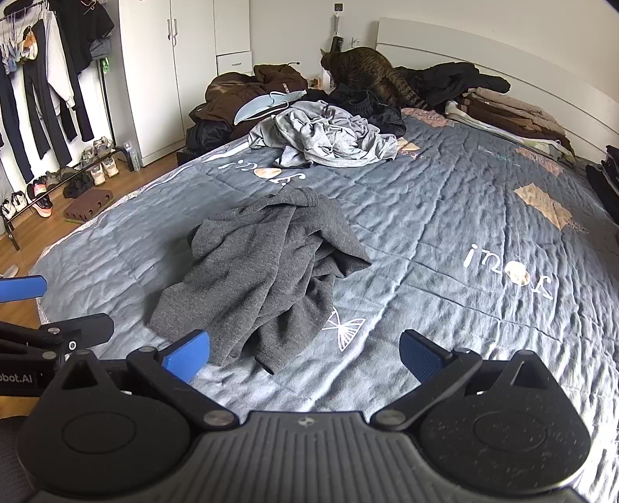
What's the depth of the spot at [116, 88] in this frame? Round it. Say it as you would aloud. One hundred thirty-nine centimetres.
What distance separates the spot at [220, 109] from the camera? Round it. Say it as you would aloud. One hundred ten centimetres.
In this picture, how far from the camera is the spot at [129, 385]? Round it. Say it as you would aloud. Seven centimetres.
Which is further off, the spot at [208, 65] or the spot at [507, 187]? The spot at [208, 65].
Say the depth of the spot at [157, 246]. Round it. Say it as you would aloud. Forty-five centimetres.
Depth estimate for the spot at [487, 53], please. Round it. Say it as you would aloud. One hundred fourteen centimetres.
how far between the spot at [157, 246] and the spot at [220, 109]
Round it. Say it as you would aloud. Eighty-nine centimetres.
